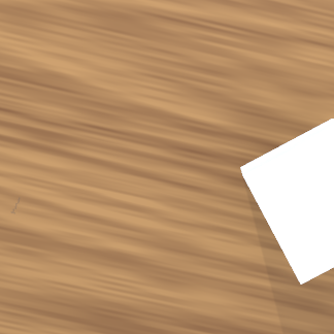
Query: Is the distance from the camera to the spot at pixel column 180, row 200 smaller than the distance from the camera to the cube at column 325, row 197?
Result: No.
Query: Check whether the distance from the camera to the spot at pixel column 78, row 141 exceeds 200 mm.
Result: No.
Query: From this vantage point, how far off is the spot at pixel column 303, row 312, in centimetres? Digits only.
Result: 16.4
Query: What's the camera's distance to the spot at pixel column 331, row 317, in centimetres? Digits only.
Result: 16.3
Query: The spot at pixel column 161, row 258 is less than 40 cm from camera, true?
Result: Yes.
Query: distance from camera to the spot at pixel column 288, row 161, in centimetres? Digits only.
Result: 13.2
